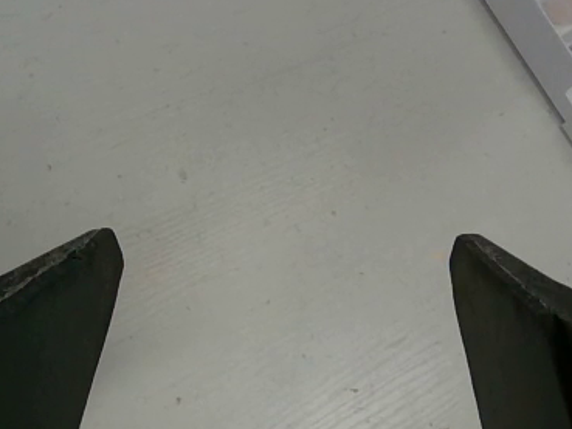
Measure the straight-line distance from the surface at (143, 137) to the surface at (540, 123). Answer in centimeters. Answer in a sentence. That's roughly 26.1 cm.
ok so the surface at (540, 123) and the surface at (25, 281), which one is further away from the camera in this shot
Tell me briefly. Farther: the surface at (540, 123)
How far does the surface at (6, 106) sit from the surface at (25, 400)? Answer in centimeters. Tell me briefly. Just about 25.5 cm.
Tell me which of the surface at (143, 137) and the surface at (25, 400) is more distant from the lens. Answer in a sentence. That's the surface at (143, 137).
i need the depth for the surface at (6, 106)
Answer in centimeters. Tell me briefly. 32.2 cm from the camera.
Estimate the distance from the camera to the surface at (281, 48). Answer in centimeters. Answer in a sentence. I'd estimate 36.9 cm.
